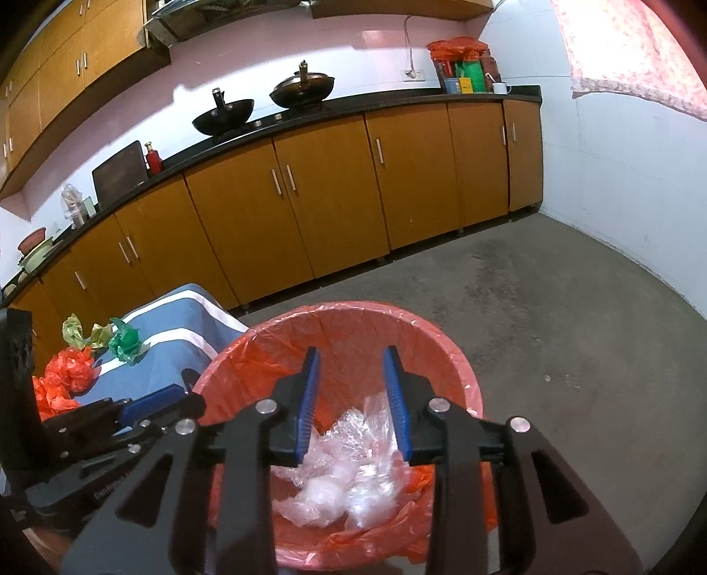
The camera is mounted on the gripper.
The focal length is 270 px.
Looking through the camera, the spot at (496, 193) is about 126.3 cm away.
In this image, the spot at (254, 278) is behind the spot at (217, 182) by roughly 24.5 cm.
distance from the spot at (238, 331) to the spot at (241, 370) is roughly 22.1 cm
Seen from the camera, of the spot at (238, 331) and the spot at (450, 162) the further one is the spot at (450, 162).
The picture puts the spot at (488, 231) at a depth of 135.6 cm.
